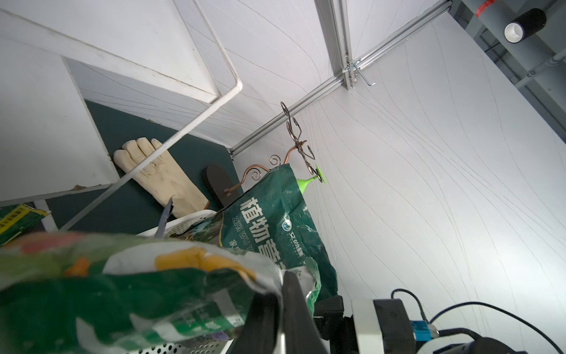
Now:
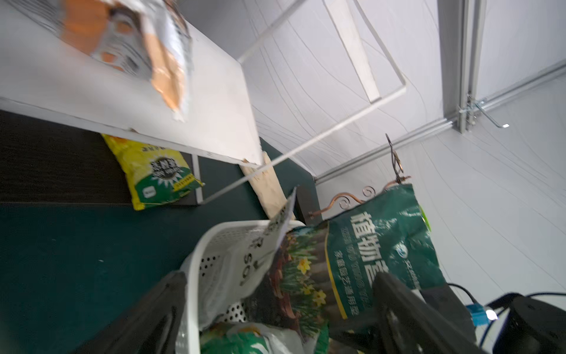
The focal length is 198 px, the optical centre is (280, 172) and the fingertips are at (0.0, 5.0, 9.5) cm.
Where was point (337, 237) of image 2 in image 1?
[230, 227]
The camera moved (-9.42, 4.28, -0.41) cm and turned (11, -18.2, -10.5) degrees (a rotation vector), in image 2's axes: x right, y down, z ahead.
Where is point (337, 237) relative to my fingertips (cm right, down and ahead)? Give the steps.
Same point in image 1: (230, 227)
Lens distortion: small
With the camera's turn undone = (230, 227) rotated by (-11, 18.2, 10.5) degrees = (280, 263)
Parallax in x = 280 - 337 = -57 px
Pixels from centre = 280 - 280 = 0 px
Depth = (focal length × move right - pixels from centre × move ahead) / parallax = (198 × (-9.42) - 0 × (-0.41)) / (-57) = (-1865.16 - 0) / (-57) = -1865.16 / (-57) = 32.7 cm
Right of the camera ≈ 9.6 cm
Down from the camera ≈ 10.2 cm
Offset = (right, down, depth) - fingertips = (9.6, 10.2, 32.7) - (0.0, 5.0, 9.5) = (9.6, 5.2, 23.2) cm
Between the fingers? no
